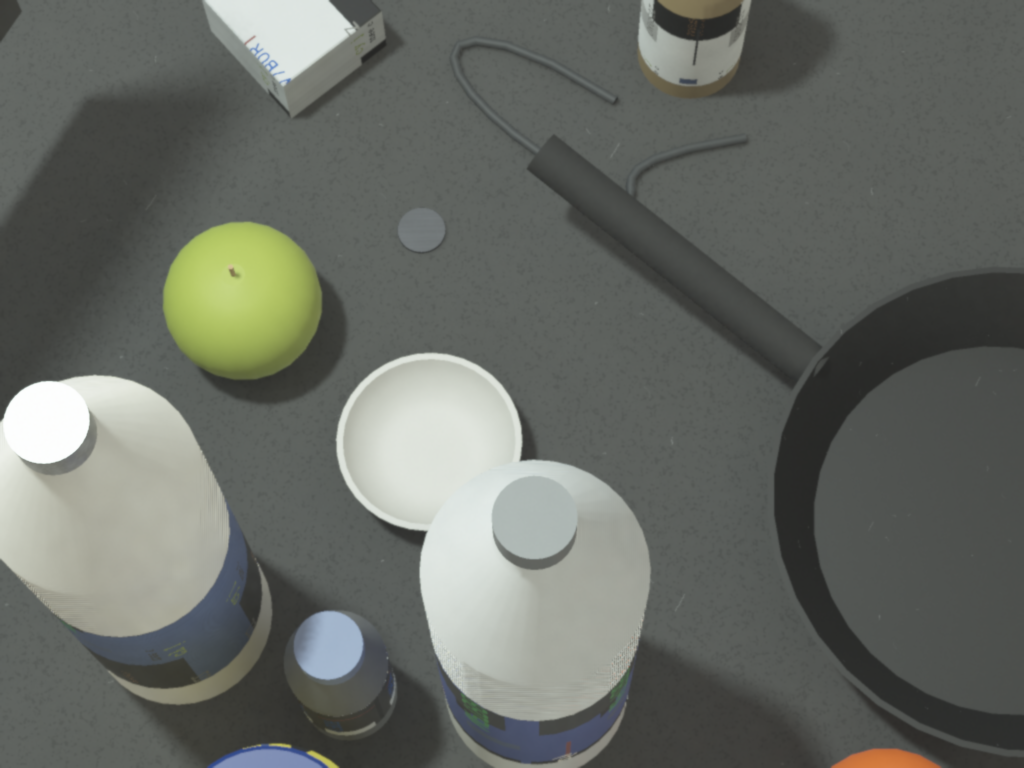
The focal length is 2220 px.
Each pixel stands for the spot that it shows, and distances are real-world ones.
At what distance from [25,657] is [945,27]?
0.574 meters

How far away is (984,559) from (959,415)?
74 mm

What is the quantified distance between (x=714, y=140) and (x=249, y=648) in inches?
14.00

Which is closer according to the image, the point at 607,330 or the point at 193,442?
the point at 193,442

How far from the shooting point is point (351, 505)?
1095mm

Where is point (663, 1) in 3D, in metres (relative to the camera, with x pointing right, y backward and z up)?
(0.074, -1.078, 0.186)

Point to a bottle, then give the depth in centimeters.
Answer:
(341,674), 95.6 centimeters

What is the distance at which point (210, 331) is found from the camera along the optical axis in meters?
1.059

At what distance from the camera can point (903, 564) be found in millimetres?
1078

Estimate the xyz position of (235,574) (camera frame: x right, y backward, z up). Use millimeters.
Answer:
(-120, -958, -82)

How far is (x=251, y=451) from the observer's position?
110.5cm

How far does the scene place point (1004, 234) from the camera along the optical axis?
113.6cm

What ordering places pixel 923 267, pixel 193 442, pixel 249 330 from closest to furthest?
pixel 193 442 < pixel 249 330 < pixel 923 267

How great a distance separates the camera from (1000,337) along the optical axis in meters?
1.109

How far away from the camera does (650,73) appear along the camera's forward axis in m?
1.157

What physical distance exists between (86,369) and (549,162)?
258 millimetres

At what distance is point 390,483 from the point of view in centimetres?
109.3

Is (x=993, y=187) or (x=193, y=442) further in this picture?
(x=993, y=187)
